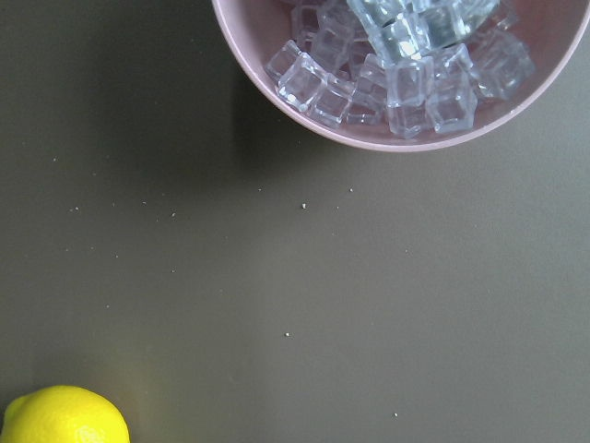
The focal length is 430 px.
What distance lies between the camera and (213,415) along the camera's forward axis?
339 millimetres

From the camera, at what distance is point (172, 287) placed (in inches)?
12.98

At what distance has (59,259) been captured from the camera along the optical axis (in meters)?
0.328

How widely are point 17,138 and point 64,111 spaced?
0.138 feet

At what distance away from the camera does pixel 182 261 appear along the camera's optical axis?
0.328m

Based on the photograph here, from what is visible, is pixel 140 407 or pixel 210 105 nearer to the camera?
pixel 210 105

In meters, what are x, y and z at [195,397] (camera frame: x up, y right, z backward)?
(-0.140, -0.079, -0.338)

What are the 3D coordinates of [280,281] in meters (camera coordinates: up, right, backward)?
(-0.048, -0.012, -0.328)

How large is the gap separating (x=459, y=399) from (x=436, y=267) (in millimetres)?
107

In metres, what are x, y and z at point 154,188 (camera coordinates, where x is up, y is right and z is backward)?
(0.024, -0.107, -0.323)

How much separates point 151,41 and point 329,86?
0.148 metres

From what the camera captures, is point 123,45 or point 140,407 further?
point 140,407

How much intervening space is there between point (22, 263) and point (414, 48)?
0.319 metres

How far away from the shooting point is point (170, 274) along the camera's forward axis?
1.079ft

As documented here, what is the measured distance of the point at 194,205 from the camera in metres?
0.324

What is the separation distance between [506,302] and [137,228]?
11.36 inches

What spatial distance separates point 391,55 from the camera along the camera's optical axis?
23.4cm

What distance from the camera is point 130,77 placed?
31.6 cm

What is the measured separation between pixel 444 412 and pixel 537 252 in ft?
0.472

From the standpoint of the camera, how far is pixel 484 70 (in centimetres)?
24.0
